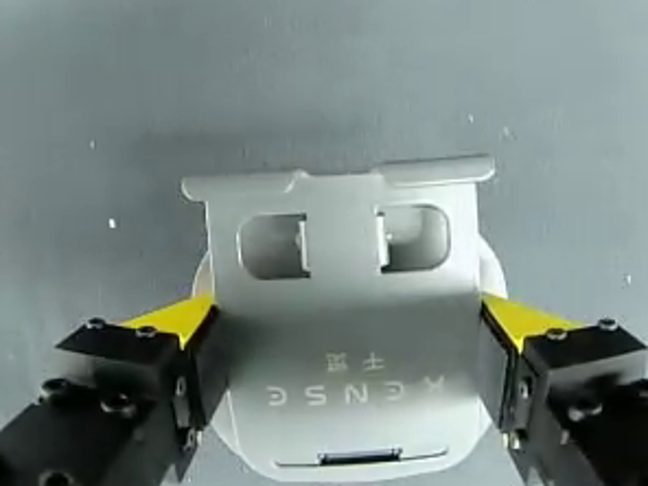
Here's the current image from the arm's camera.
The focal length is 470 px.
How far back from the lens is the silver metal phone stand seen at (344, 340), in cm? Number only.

10.0

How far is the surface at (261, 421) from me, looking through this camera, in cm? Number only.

10.6

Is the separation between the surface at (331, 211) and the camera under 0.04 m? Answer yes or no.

no

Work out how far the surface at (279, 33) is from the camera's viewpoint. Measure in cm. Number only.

15.7

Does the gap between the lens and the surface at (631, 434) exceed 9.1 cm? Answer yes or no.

no

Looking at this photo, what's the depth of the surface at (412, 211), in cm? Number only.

9.9

